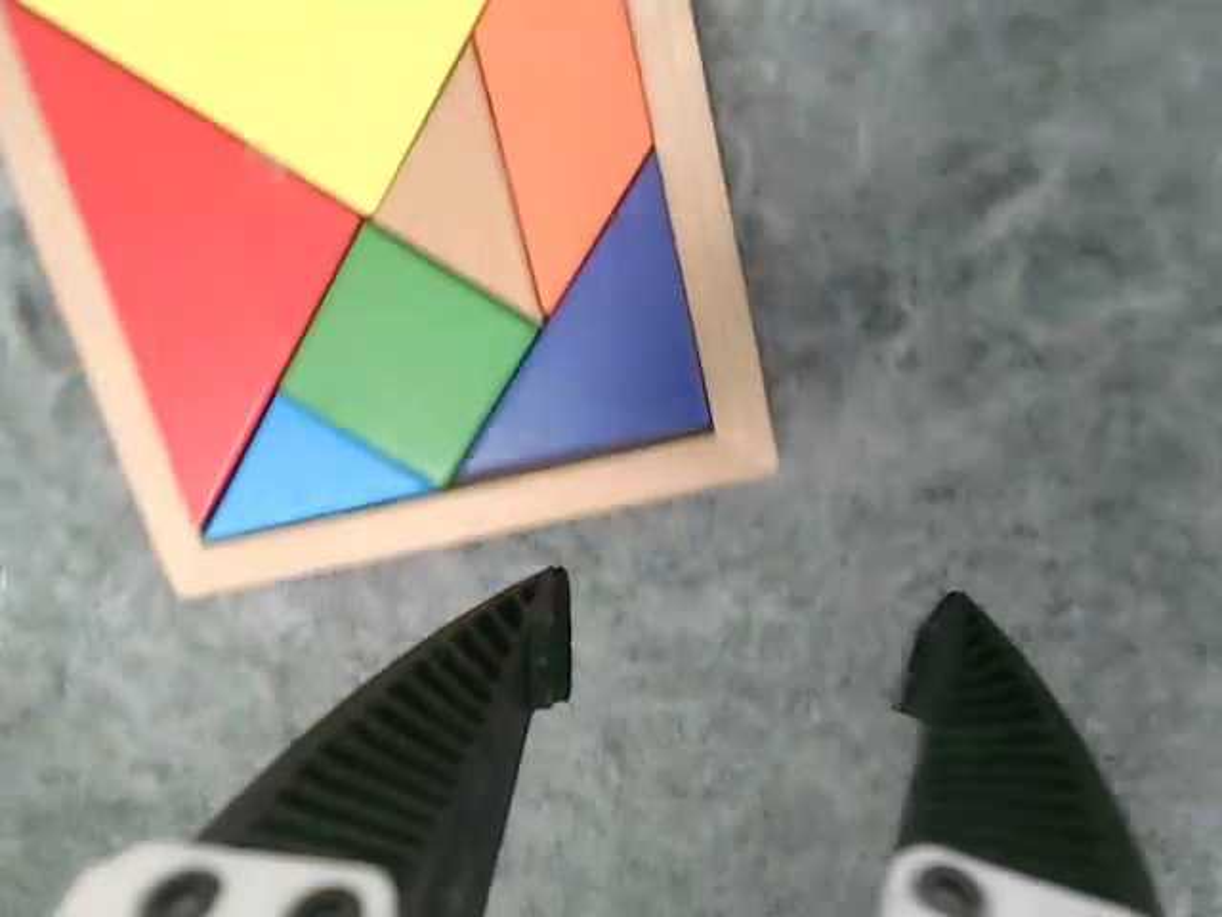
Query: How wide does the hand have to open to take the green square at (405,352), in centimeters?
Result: 4
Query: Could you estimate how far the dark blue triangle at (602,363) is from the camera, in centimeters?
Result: 17
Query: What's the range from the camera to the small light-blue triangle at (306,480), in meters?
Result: 0.18
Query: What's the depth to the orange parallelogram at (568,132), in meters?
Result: 0.16
